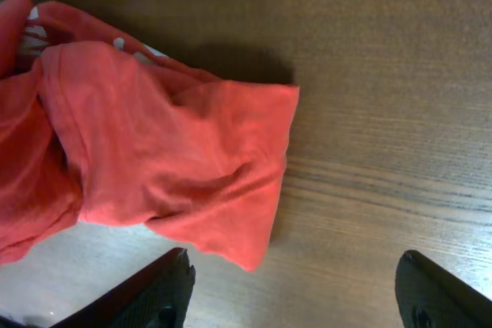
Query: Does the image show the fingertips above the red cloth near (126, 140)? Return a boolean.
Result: false
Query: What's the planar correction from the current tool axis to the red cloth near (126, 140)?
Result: left 122 millimeters and down 23 millimeters
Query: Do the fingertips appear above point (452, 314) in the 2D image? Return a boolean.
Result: true
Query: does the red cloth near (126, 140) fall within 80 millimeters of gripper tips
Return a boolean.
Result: false
